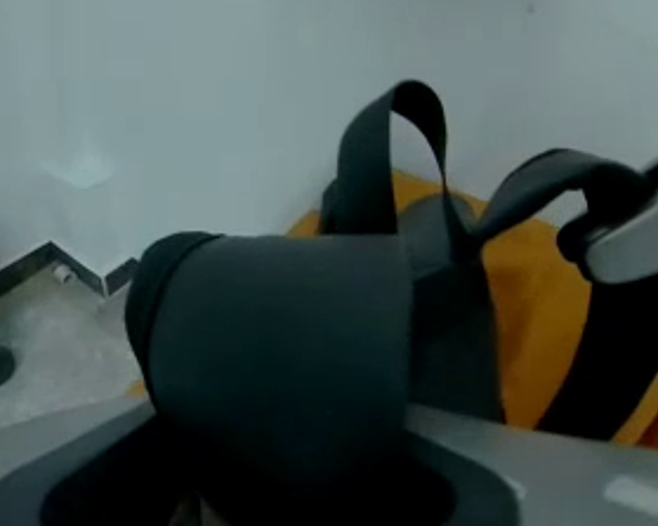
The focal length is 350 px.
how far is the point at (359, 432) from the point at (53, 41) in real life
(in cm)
110.9 cm
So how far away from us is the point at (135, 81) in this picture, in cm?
64.7 cm
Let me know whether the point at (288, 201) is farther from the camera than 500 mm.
yes
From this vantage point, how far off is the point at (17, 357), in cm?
76.7 cm
